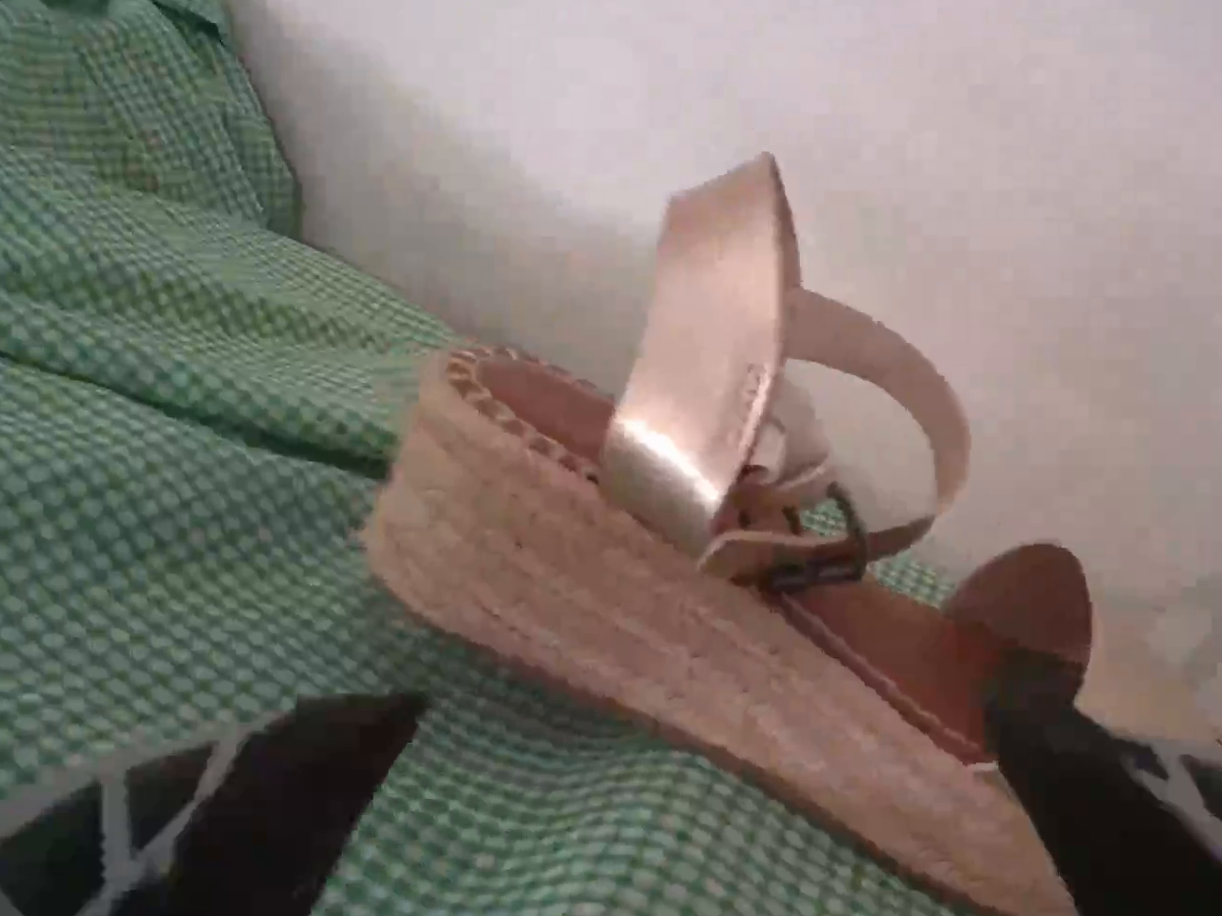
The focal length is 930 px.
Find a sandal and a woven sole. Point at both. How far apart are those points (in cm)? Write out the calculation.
Sandal: at (628, 548), depth: about 19.9 cm
Woven sole: at (492, 535), depth: about 20.6 cm
Offset across the image: about 3.1 cm
Depth offset = 20.6 - 19.9 = 0.7 cm
Total distance = sqrt(offset across the image^2 + depth offset^2) = sqrt(3.1^2 + 0.7^2) = 3.2 cm
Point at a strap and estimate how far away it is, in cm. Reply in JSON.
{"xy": [1034, 594], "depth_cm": 24.3}
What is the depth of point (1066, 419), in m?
0.400
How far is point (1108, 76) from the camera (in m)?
0.358
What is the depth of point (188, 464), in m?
0.249
